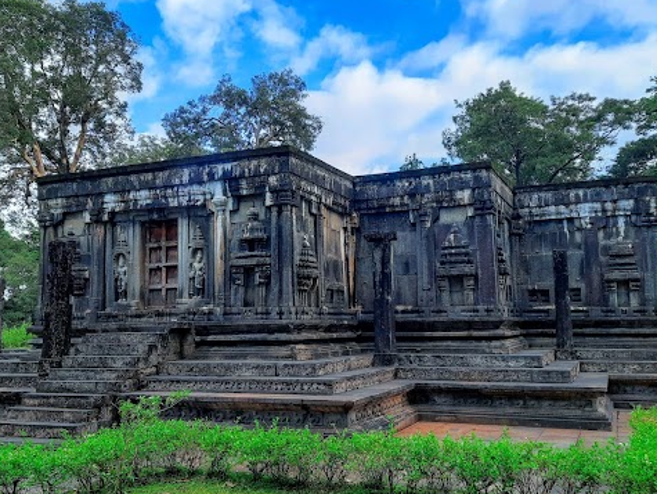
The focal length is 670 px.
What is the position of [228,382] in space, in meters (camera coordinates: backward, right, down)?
(-10.50, -1.58, 2.15)

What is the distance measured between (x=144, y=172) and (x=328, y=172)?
13.6 ft

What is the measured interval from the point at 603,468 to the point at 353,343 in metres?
9.30

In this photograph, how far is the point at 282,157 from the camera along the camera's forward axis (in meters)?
13.4

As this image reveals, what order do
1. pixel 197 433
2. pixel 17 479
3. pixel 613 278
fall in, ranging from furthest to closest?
pixel 613 278
pixel 197 433
pixel 17 479

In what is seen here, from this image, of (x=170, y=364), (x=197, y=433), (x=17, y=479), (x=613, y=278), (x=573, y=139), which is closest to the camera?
(x=17, y=479)

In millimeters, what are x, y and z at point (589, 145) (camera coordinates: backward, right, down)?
(-32688, 12809, -4945)

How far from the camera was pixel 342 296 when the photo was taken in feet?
52.2

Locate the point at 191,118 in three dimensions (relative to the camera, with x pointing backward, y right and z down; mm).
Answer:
(-32968, -6790, -6373)

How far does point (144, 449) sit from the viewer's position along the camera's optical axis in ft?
22.0

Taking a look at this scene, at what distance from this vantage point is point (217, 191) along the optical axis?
1373 cm

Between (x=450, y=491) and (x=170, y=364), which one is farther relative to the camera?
(x=170, y=364)

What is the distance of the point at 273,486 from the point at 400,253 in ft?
34.3

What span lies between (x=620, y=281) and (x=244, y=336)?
412 inches

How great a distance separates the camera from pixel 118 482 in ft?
19.4

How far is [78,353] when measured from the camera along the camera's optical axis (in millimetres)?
11857

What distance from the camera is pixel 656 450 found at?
18.3 feet

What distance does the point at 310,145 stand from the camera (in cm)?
3265

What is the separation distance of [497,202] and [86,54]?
63.6 ft

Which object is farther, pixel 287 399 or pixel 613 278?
pixel 613 278

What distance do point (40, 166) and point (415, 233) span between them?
17.8 metres

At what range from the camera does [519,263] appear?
18.5 meters

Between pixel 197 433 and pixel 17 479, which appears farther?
pixel 197 433
